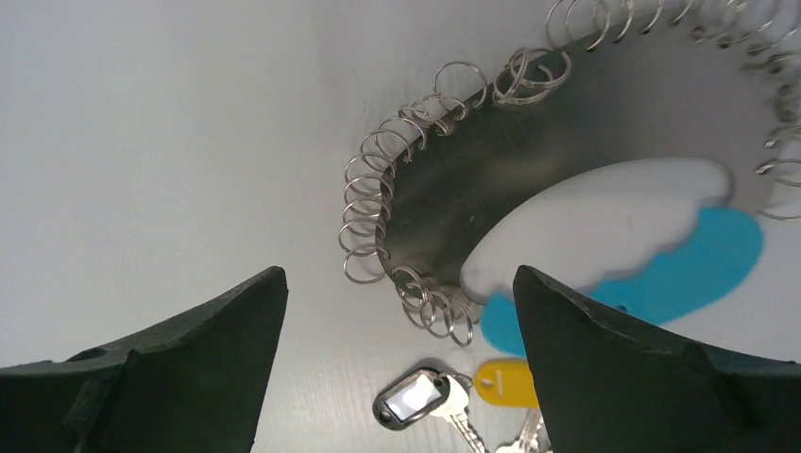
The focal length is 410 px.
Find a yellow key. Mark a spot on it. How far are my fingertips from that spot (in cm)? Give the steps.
Where the fingertips would meet: at (399, 273), depth ≈ 14.9 cm
Yellow key: at (504, 379), depth ≈ 19.6 cm
Forward = object depth - fingertip depth = 19.6 - 14.9 = 4.7 cm
Right of the fingertips ≈ 5.1 cm
Down from the fingertips ≈ 5.7 cm
Distance = √(forward² + right² + down²) = √(4.7² + 5.1² + 5.7²) = 9.0 cm
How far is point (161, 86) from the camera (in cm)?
21.3
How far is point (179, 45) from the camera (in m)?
0.205
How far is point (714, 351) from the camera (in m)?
0.075
